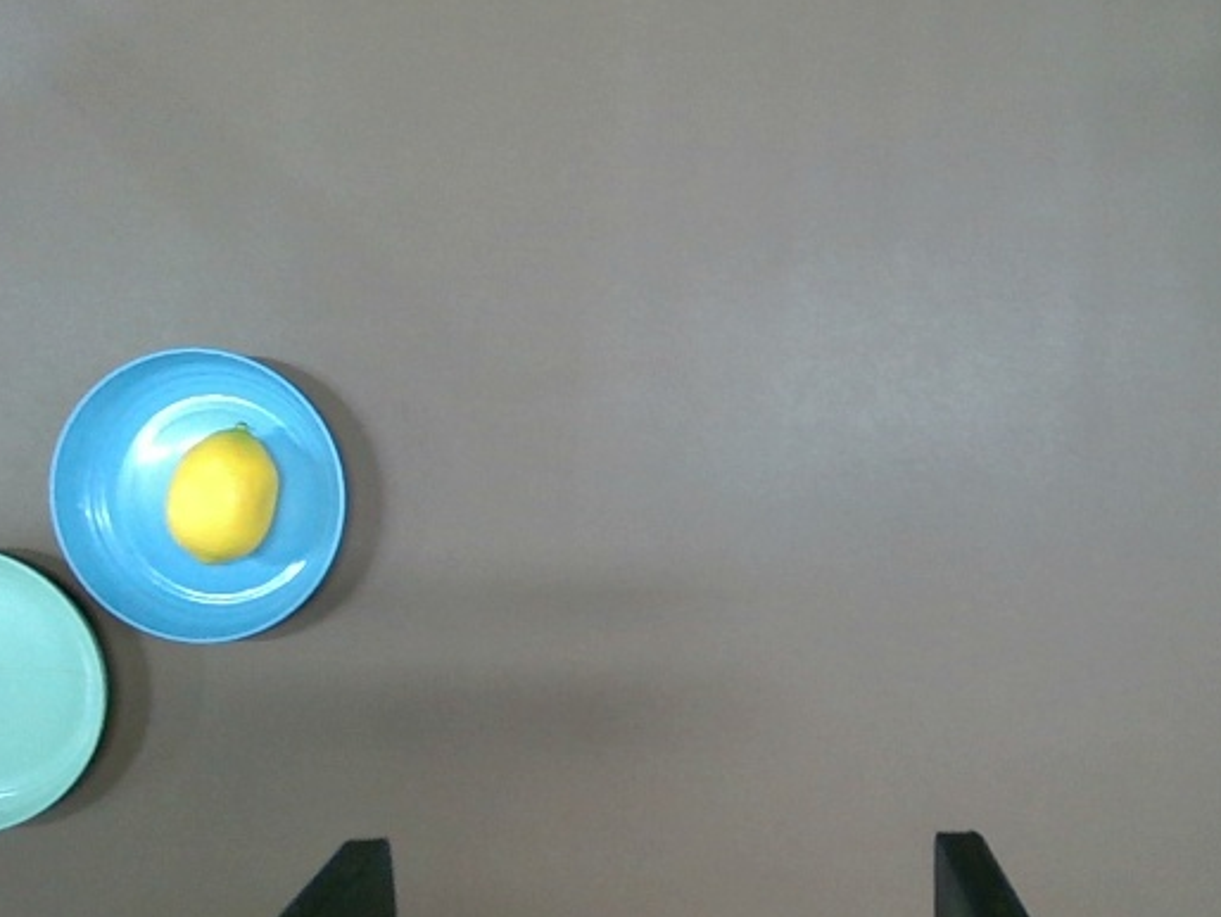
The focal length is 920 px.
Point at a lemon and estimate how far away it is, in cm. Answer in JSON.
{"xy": [224, 490], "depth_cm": 57.6}
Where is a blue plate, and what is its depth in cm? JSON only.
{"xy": [122, 443], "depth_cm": 62.4}
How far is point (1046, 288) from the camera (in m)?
0.626
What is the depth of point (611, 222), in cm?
62.4
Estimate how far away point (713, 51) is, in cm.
61.6
